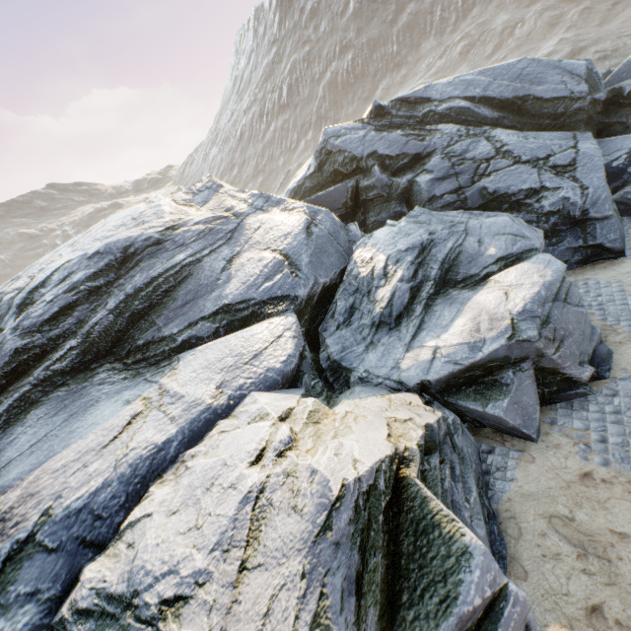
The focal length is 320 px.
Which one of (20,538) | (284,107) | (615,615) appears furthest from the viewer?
(284,107)

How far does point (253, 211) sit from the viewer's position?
11.8 meters

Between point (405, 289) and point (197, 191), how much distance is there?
34.7 feet

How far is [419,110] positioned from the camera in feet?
48.7

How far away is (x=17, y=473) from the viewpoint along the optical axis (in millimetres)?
6184

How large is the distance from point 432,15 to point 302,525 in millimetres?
89365

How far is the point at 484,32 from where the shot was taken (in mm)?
52219

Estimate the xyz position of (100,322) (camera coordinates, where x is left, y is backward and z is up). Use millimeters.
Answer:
(6193, -9070, -213)

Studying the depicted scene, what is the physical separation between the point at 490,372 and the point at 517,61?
53.9ft

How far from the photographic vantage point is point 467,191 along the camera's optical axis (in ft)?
37.6

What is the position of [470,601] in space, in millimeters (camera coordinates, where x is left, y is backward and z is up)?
(-1349, -2740, -2488)

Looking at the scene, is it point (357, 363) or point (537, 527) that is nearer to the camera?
point (537, 527)

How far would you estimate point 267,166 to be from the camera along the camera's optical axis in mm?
77250

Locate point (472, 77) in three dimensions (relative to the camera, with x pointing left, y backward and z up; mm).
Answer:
(-7325, -14695, 11090)

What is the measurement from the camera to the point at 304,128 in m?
73.2

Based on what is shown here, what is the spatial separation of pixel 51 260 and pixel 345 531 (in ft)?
49.5

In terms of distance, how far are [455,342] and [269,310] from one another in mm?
4470

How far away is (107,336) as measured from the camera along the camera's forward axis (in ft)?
29.9

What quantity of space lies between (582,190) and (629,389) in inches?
274

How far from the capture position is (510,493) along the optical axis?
5.64 m

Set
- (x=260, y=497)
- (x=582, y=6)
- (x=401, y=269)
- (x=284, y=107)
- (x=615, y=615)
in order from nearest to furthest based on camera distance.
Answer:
(x=260, y=497), (x=615, y=615), (x=401, y=269), (x=582, y=6), (x=284, y=107)

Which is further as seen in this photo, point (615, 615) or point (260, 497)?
point (615, 615)

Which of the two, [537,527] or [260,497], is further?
[537,527]
